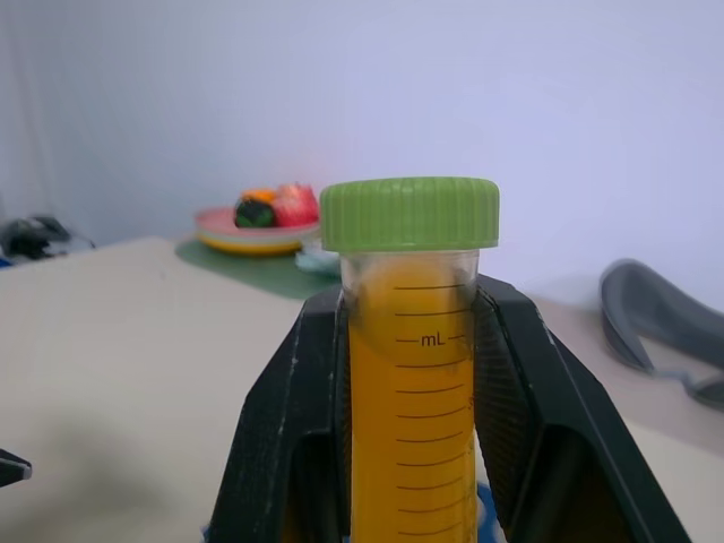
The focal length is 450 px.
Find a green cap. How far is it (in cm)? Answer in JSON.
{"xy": [401, 214], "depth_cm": 7.6}
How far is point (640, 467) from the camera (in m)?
0.056
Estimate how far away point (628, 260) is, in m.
0.446
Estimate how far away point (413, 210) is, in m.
0.076
